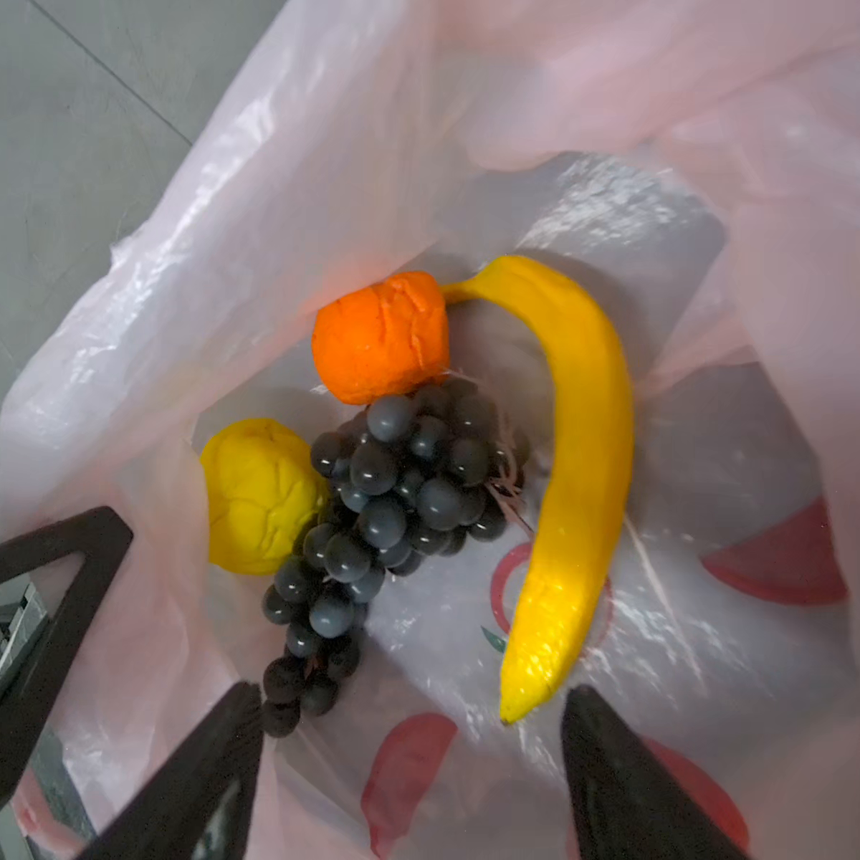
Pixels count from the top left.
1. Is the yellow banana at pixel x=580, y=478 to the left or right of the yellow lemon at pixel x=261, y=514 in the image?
Right
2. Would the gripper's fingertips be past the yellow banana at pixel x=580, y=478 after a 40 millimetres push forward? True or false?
False
